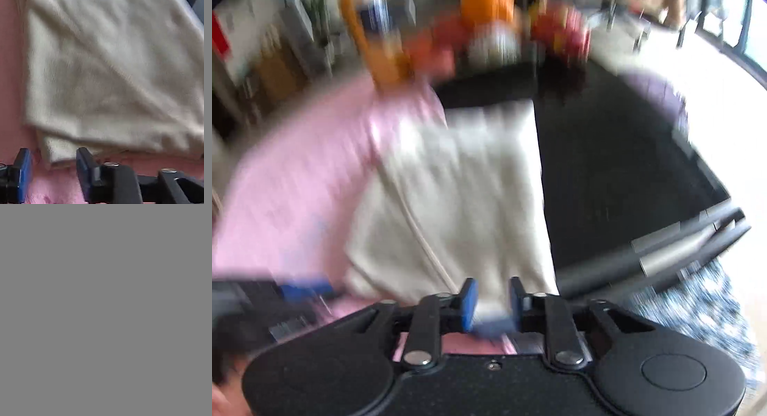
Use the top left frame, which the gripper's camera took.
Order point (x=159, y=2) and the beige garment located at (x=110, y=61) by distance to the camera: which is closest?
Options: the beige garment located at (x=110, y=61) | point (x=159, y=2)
the beige garment located at (x=110, y=61)
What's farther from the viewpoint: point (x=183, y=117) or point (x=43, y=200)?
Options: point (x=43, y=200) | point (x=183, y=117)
point (x=183, y=117)
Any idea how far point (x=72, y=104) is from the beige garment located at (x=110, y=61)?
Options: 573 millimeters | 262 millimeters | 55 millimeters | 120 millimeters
55 millimeters
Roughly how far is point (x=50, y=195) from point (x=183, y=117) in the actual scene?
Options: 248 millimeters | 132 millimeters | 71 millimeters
132 millimeters
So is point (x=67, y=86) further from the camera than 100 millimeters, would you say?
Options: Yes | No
Yes
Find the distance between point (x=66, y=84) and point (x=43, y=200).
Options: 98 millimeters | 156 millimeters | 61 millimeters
98 millimeters
